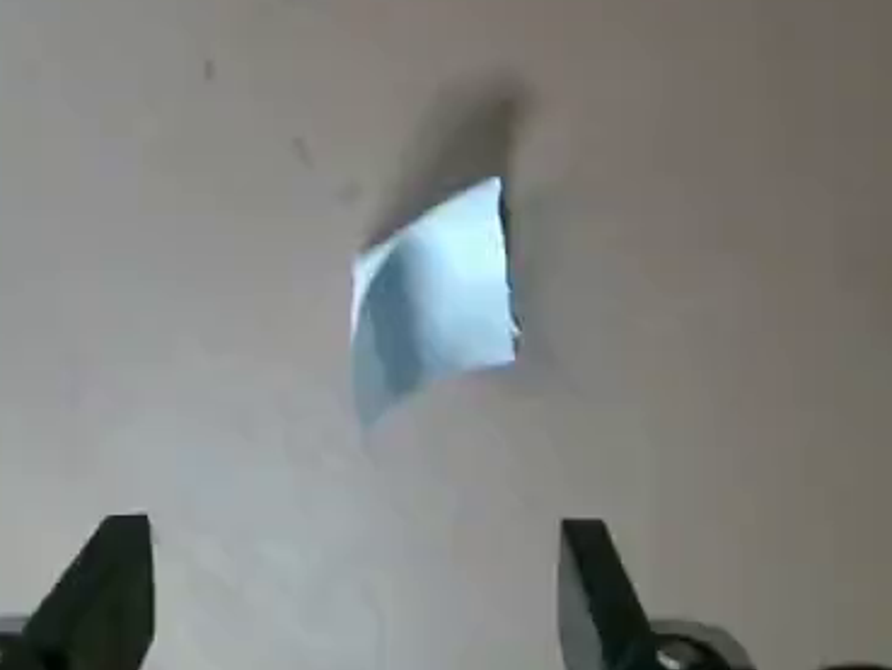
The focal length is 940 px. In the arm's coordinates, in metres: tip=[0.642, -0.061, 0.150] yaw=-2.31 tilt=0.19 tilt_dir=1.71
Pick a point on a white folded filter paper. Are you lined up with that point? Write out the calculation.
White folded filter paper: pixel (436, 296)
Where the gripper would land: (439, 280)
Gap right in the image ≈ 0.000 m
Gap up in the image ≈ -0.006 m
Image right, in the arm's axes = (cos(yaw), sin(yaw)) = (cos(-2.31), sin(-2.31)) = (-0.674, -0.739)
Image up, in the arm's axes = (-sin(yaw), cos(yaw)) = (0.739, -0.674)
Move = gap right × image right + gap up × image up = 0.000 × (-0.674, -0.739) + (-0.006) × (0.739, -0.674) = (-0.004, 0.004) m
Target = tip + move = (0.642, -0.061) + (-0.004, 0.004) = (0.638, -0.057) m
Length of the move = √((-0.004)² + 0.004²) = 0.006 m
Lined up (within 0.02 m)? 0.006 < 0.02, so yes
